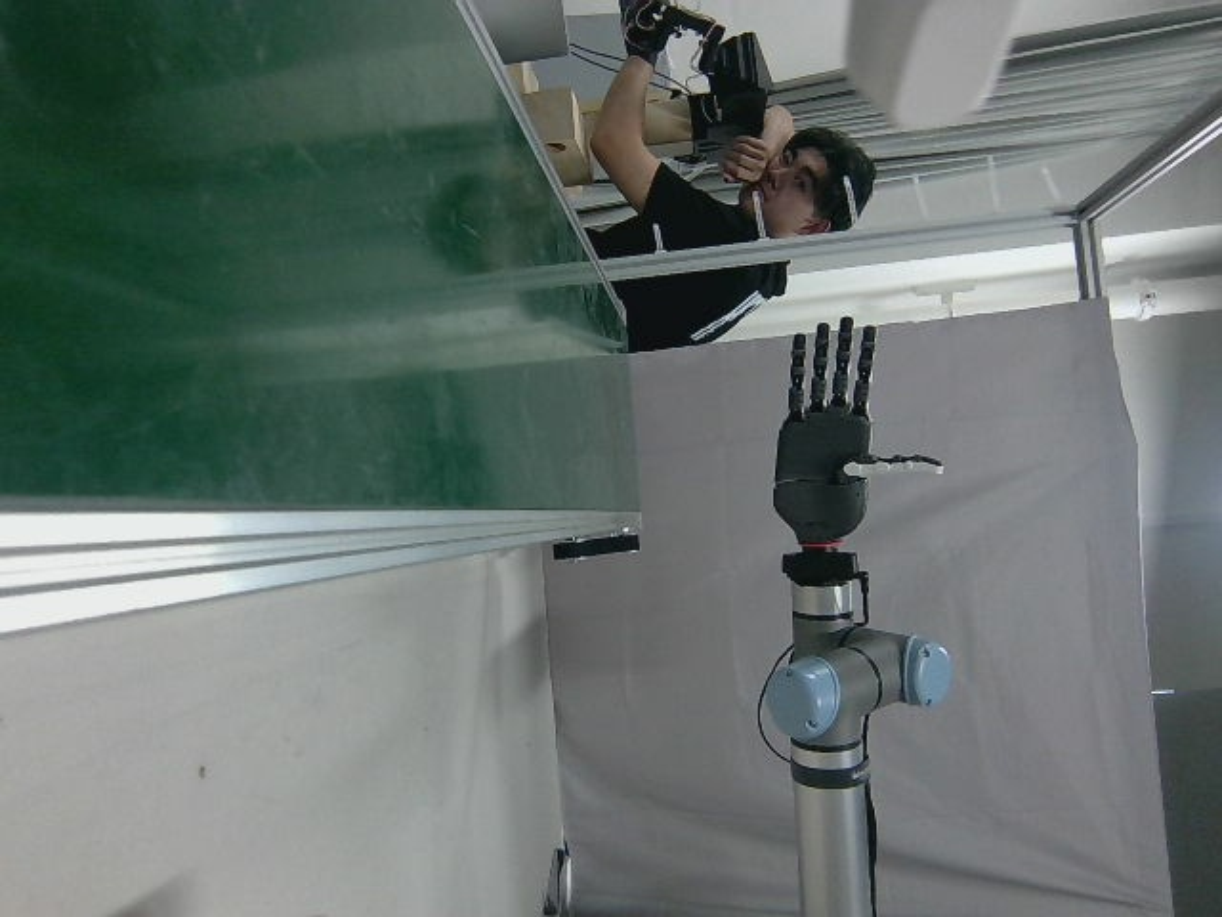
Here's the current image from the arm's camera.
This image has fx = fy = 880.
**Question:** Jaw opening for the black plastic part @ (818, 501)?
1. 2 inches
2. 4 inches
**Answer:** 2. 4 inches

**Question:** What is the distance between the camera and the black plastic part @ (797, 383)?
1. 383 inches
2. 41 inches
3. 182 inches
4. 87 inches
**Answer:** 2. 41 inches

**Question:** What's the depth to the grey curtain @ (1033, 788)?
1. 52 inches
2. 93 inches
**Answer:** 1. 52 inches

